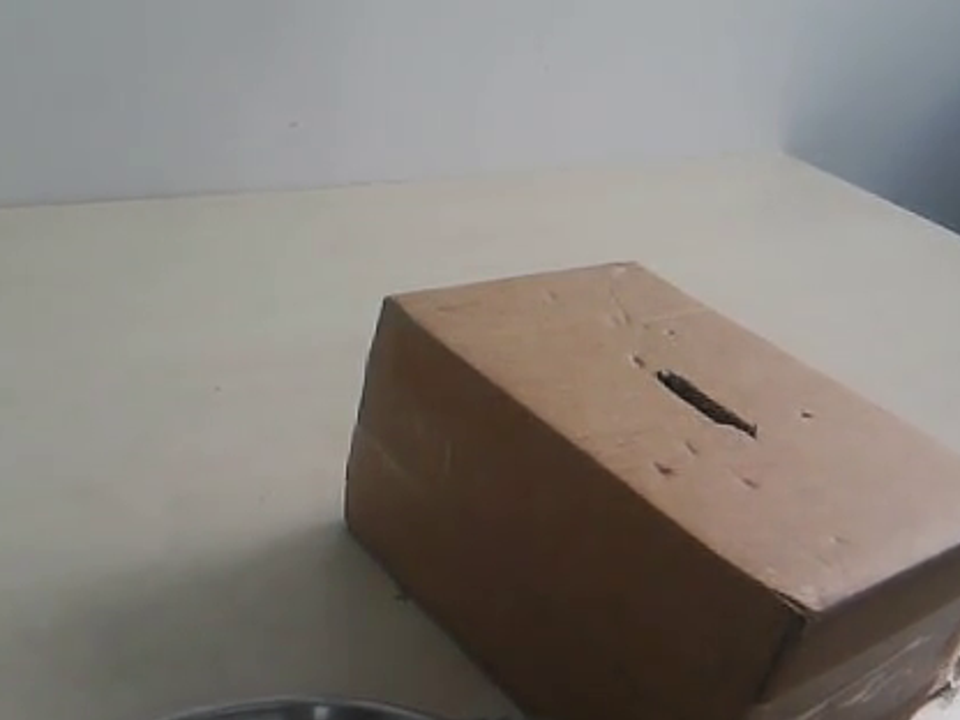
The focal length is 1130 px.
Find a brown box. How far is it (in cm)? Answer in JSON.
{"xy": [714, 566], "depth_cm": 31.8}
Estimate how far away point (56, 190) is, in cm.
70.8
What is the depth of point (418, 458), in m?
0.419
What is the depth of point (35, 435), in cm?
50.0
